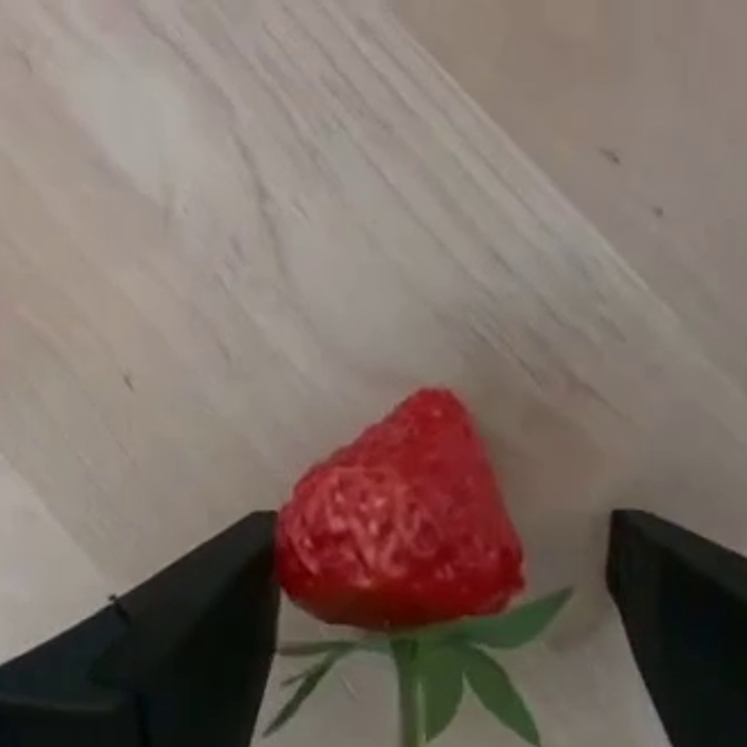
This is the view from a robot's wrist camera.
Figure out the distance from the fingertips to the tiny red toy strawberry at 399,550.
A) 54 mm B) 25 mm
B
